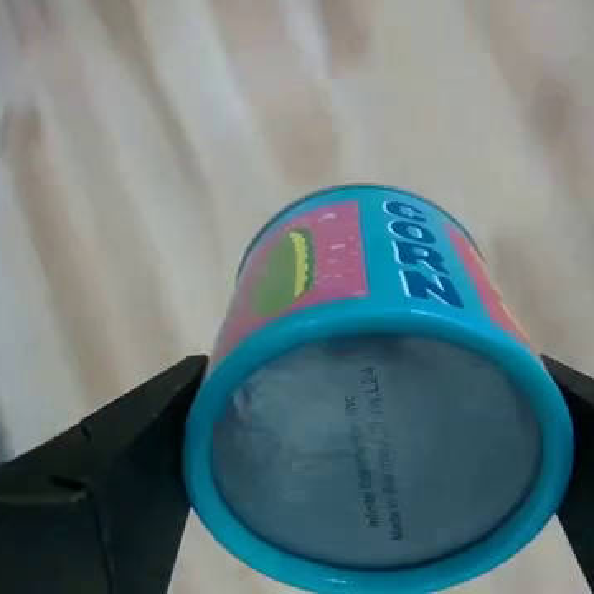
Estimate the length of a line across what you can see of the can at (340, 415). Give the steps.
Physical size ≈ 6.0 cm
Edges: (191, 502), (510, 318)
Apparent size = √((510 − 191)² + (502 − 318)²) = 368 px
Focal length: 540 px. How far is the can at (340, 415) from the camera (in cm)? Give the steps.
Distance from the camera = focal length × physical size / apparent size = 540 × 6.0 / 368 = 8.8 cm
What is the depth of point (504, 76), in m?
0.29
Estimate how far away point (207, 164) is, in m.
0.33
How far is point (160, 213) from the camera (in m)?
0.33
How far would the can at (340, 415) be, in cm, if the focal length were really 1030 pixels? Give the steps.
Distance from the camera = focal length × physical size / apparent size = 1030 × 6.0 / 368 = 16.8 cm
